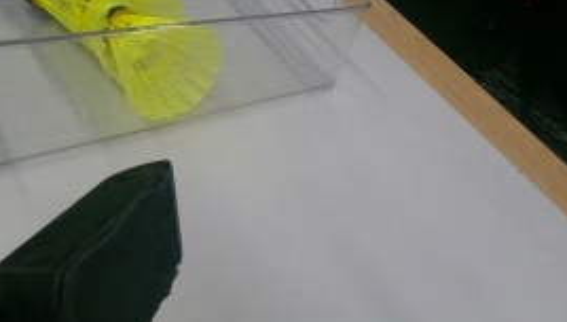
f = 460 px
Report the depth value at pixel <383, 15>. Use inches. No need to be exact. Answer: Pixel <383, 15> sits about 20 inches away.
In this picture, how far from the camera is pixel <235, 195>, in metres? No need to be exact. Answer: Estimated at 0.28 metres.
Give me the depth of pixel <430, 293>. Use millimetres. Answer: That's 264 millimetres.
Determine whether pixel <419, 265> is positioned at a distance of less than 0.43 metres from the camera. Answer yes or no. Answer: yes
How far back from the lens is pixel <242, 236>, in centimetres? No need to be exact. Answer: It's roughly 26 centimetres from the lens.
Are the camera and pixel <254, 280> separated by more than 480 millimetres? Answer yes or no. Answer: no
